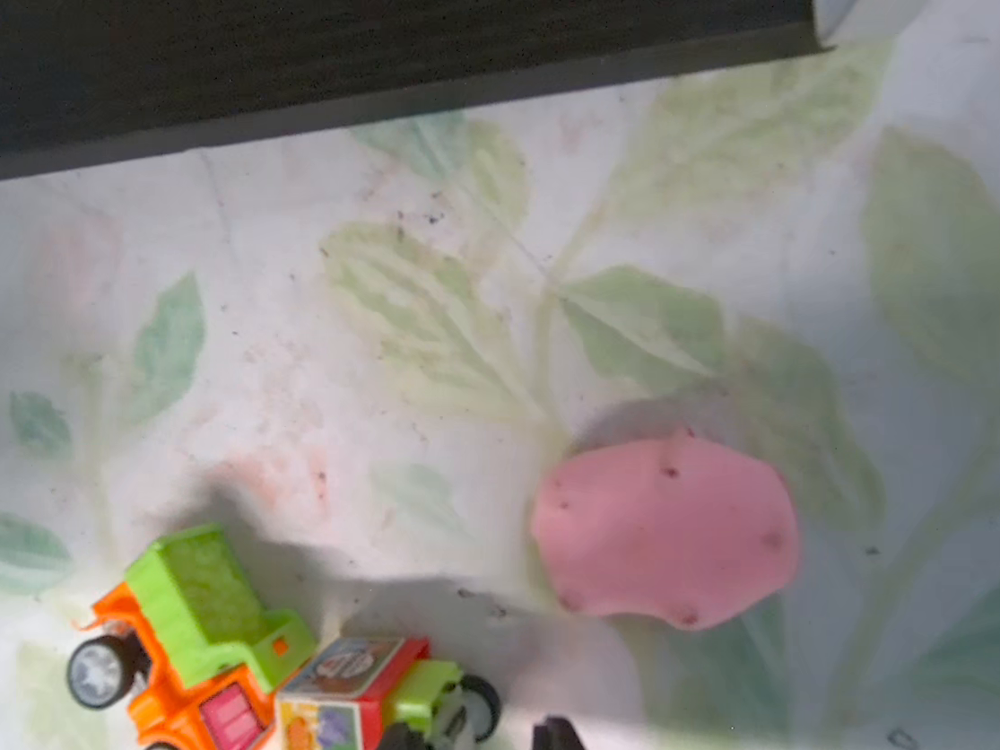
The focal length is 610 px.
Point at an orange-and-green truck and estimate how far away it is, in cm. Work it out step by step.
Position in the image: (187, 640)
Edges: (111, 592), (263, 740)
Size in the image = √((263 - 111)² + (740 - 592)²) = 212 px
Real size ≈ 4.3 cm
Depth = focal length · real size / size in the image = 610 · 4.3 / 212 = 12.4 cm
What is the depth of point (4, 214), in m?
0.156
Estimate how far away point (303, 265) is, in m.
0.141
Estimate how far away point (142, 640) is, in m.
0.124
